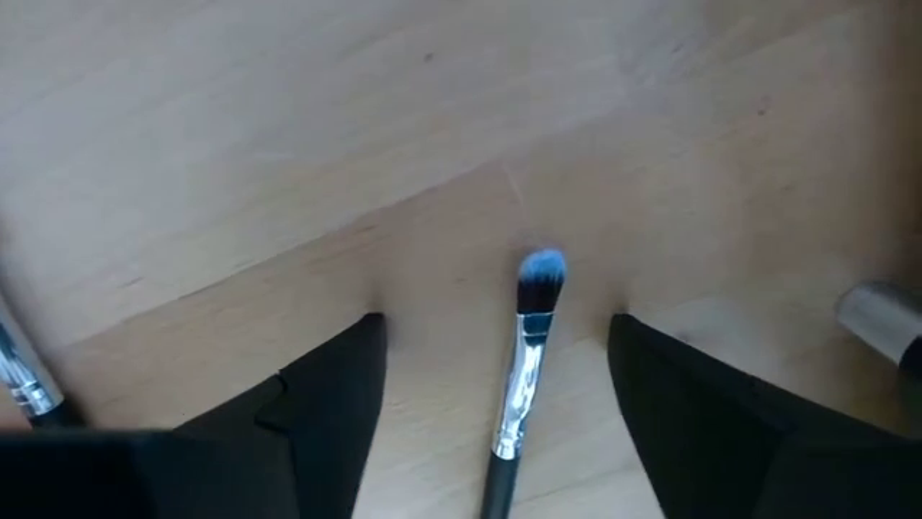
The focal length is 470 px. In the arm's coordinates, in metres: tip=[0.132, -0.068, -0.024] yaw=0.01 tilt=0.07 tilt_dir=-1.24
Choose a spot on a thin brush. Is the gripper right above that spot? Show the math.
Thin brush: pixel (542, 271)
Spot straight below the gripper: (503, 335)
Gap right in the picture ≈ 0.006 m
Gap up in the picture ≈ 0.021 m
Picture right, in the arm's axes = (cos(yaw), sin(yaw)) = (cos(0.01), sin(0.01)) = (1.000, 0.010)
Picture up, in the arm's axes = (-sin(yaw), cos(yaw)) = (-0.010, 1.000)
Move = gap right × picture right + gap up × picture up = 0.006 × (1.000, 0.010) + 0.021 × (-0.010, 1.000) = (0.006, 0.021) m
Target = tip + move = (0.132, -0.068) + (0.006, 0.021) = (0.138, -0.047) m
Distance to move = √(0.006² + 0.021²) = 0.022 m
Lined up (within 0.02 m)? 0.022 ≥ 0.02, so no
